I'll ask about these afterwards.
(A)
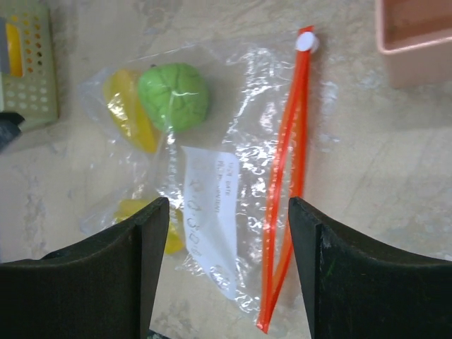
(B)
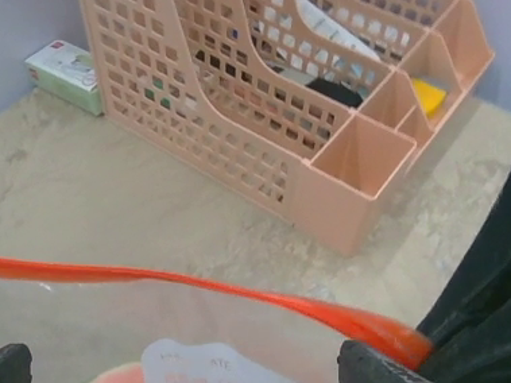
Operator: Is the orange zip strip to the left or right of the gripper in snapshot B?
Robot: right
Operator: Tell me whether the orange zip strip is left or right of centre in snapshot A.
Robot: right
